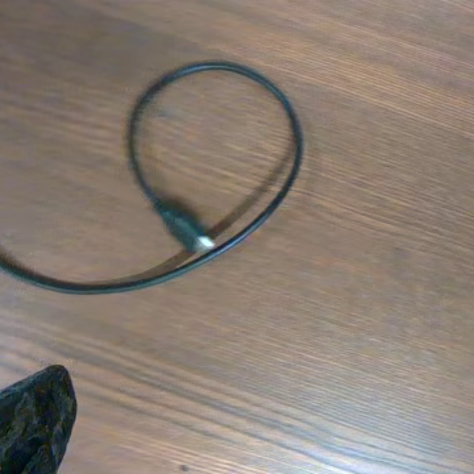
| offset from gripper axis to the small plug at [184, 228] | 7 cm left, then 5 cm down |
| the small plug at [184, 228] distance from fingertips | 23 cm |
